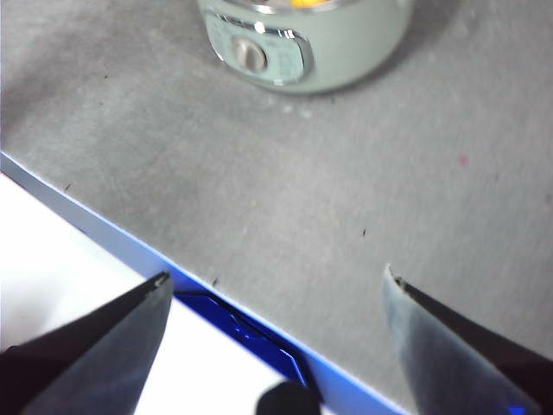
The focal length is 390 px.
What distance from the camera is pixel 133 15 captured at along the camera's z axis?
54.4 cm

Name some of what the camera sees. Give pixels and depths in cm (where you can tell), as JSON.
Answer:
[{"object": "corn", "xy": [304, 4]}, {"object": "pot", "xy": [346, 44], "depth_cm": 37.7}]

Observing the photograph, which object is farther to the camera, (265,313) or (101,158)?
(101,158)

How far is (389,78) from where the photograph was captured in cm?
45.9

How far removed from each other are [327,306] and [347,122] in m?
0.208

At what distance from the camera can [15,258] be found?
44.2 centimetres

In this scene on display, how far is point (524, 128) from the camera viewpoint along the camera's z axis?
16.33 inches

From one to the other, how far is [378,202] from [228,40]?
0.733 ft

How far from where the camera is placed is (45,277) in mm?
430

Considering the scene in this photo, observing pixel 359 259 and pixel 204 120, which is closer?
pixel 359 259

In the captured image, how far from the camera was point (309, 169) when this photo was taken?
431 mm

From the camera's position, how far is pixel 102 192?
1.485ft

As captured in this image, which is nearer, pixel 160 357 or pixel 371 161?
pixel 160 357

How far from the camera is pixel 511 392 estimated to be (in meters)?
0.072

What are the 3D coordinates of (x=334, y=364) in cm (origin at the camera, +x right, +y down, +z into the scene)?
(4.7, 14.5, 35.7)

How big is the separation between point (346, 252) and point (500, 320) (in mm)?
149

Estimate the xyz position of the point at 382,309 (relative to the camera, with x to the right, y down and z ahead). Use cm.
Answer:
(9.3, 9.8, 36.9)

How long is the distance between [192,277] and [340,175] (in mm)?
192
